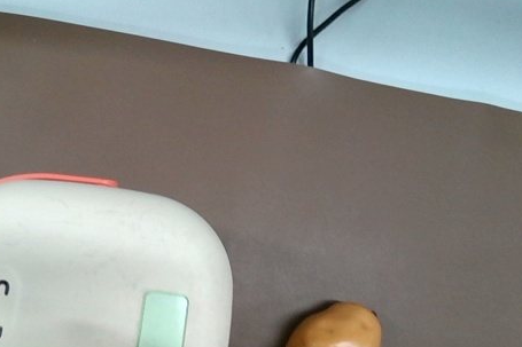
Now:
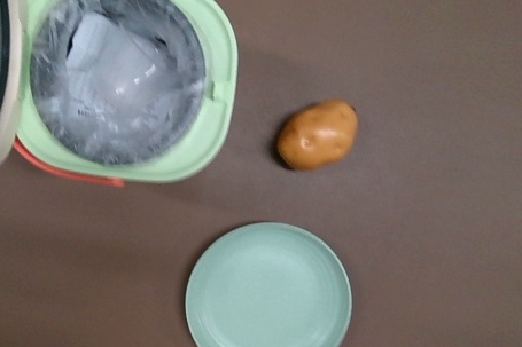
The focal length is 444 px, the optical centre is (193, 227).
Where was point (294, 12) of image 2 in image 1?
[295, 198]
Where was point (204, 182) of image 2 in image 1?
out of view
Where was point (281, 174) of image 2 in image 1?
out of view
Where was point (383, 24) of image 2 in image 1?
[397, 211]
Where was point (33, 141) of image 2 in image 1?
out of view
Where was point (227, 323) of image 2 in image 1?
out of view
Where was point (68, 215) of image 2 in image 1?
out of view
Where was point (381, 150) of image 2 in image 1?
out of view
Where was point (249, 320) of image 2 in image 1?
out of view
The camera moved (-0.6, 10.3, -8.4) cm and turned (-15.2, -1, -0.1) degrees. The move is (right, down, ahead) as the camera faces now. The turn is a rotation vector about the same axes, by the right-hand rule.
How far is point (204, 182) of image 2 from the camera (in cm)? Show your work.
Match in image 1: out of view, so can't triangulate
Estimated depth ≈ 53.1 cm
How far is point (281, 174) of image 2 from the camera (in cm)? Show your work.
Match in image 1: out of view, so can't triangulate
Estimated depth ≈ 52.9 cm
